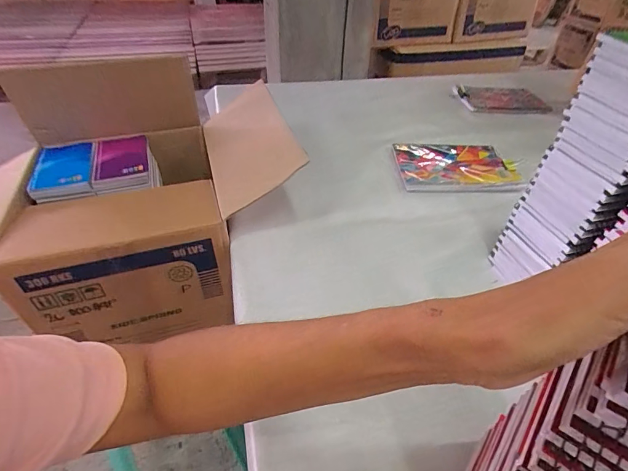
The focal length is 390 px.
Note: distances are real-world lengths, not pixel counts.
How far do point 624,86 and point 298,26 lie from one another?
31.13 inches

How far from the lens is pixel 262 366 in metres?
0.224

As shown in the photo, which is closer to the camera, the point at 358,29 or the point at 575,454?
the point at 575,454

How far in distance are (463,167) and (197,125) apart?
0.473 metres

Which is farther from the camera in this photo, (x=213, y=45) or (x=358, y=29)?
(x=213, y=45)

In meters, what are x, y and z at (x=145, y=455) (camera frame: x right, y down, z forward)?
(-0.451, 0.591, 1.036)

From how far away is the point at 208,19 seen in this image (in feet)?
8.279

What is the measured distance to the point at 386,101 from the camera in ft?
2.929

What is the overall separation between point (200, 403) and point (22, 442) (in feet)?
0.316

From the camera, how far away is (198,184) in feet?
1.949

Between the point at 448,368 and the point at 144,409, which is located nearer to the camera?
the point at 448,368

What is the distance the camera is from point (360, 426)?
36.0 centimetres

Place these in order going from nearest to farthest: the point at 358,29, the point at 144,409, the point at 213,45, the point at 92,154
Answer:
the point at 144,409 < the point at 92,154 < the point at 358,29 < the point at 213,45

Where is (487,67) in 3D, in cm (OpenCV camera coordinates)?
(50.5, -48.8, 112.4)

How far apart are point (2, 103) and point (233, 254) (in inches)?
92.04

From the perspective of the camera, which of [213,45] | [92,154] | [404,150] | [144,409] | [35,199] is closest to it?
[144,409]

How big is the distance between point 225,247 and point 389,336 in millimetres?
381

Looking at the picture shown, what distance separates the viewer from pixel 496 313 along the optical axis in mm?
153

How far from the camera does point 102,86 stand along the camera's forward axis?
59.7cm

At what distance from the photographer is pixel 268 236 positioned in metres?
0.562

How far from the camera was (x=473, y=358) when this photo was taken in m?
0.158

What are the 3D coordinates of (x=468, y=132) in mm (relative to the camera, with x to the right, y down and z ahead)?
(318, -212, 794)

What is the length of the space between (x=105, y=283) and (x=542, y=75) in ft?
3.270
